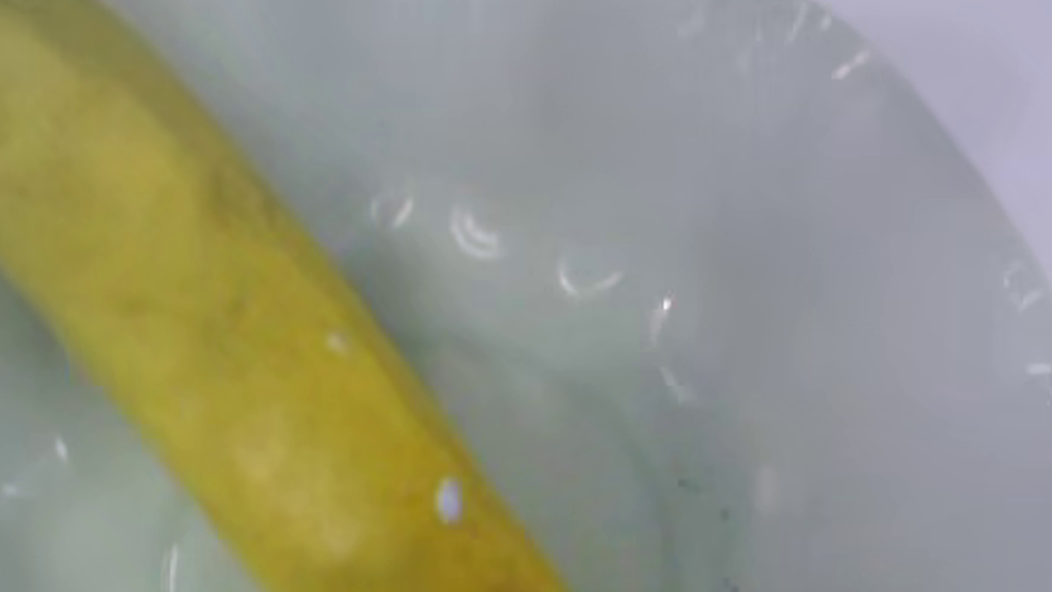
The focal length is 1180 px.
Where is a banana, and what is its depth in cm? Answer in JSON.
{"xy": [63, 142], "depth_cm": 14.3}
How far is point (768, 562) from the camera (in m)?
0.228
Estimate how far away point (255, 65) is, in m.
0.179
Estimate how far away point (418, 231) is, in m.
0.207
